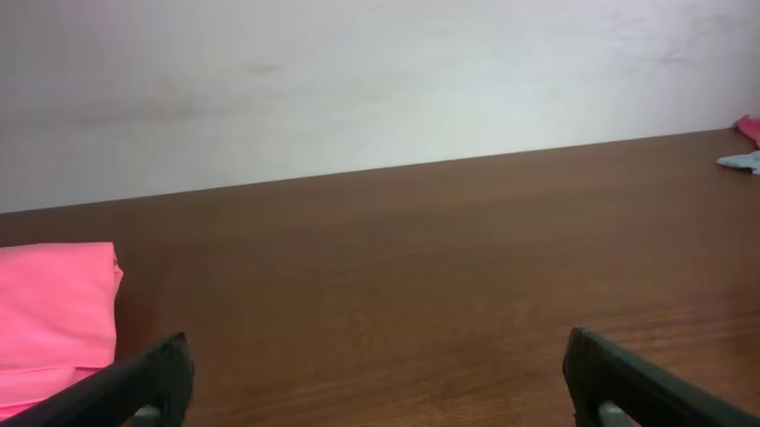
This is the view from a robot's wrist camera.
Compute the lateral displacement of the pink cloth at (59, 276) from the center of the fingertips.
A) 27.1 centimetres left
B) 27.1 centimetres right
A
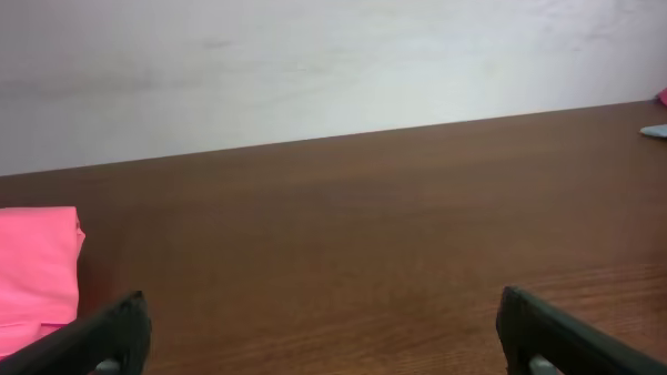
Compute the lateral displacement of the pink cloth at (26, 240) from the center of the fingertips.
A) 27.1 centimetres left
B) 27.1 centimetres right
A
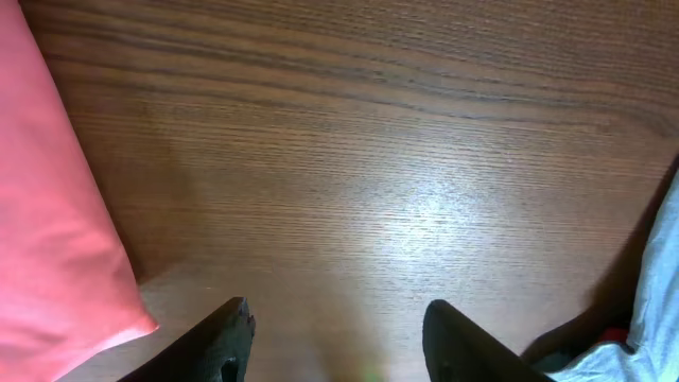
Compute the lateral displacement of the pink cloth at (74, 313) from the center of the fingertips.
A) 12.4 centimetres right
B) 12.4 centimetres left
B
